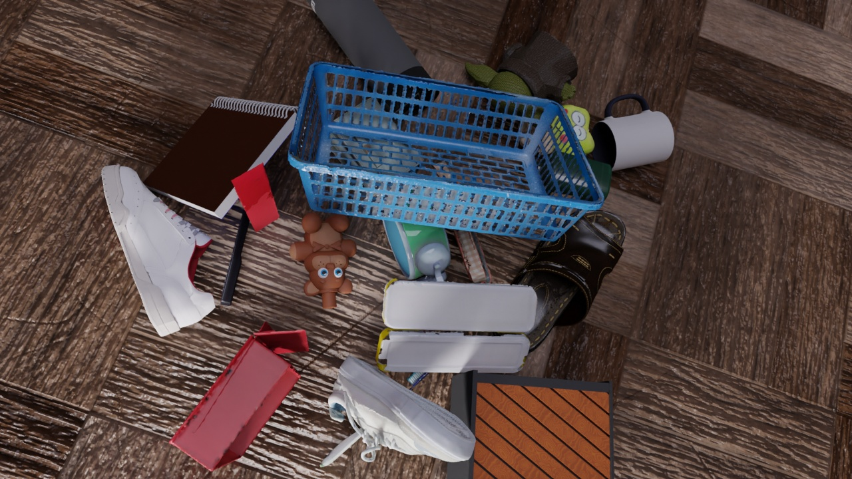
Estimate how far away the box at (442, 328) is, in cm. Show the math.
Opposite edges: (382, 317), (535, 323)
Real span across the line of sight ≈ 19.9 cm
Apparent span = √((535 - 382)² + (323 - 317)²) = 153 px
Focal length ≈ 610 px
Depth = focal length · real span / apparent span = 610 · 19.9 / 153 = 79.3 cm
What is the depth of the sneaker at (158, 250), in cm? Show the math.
Opposite edges: (116, 165), (177, 331)
Real span across the line of sight ≈ 23.6 cm
Apparent span = √((177 - 116)² + (331 - 165)²) = 177 px
Depth = focal length · real span / apparent span = 610 · 23.6 / 177 = 81.3 cm
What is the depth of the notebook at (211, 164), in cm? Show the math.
Opposite edges: (145, 184), (296, 107)
Real span across the line of sight ≈ 22.6 cm
Apparent span = √((296 - 145)² + (184 - 107)²) = 169 px
Depth = focal length · real span / apparent span = 610 · 22.6 / 169 = 81.6 cm
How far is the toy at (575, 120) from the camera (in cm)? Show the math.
Opposite edges: (542, 140), (594, 140)
Real span across the line of sight ≈ 8.1 cm
Apparent span = 594 - 542 = 52 px
Depth = focal length · real span / apparent span = 610 · 8.1 / 52 = 95.0 cm
